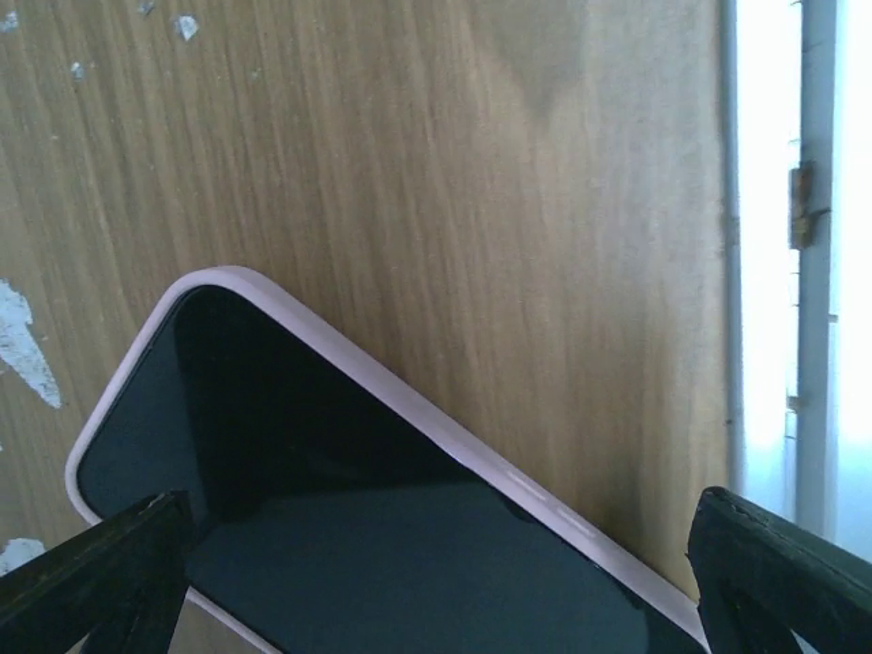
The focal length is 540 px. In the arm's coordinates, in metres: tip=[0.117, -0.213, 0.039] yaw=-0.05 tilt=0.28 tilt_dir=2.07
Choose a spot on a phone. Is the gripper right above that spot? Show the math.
Phone: at (364, 527)
Going straight down, the gripper lands at: (452, 467)
Offset right in the image ≈ -0.020 m
Offset up in the image ≈ -0.016 m
Image right, in the arm's axes = (cos(yaw), sin(yaw)) = (cos(-0.05), sin(-0.05)) = (0.999, -0.050)
Image up, in the arm's axes = (-sin(yaw), cos(yaw)) = (0.050, 0.999)
Move = offset right · image right + offset up · image up = -0.020 · (0.999, -0.050) + (-0.016) · (0.050, 0.999) = (-0.021, -0.015) m
New position = tip + move = (0.117, -0.213) + (-0.021, -0.015) = (0.096, -0.228) m
Distance to move = √((-0.021)² + (-0.015)²) = 0.026 m
Lined up (within 0.02 m)? 0.026 ≥ 0.02, so no
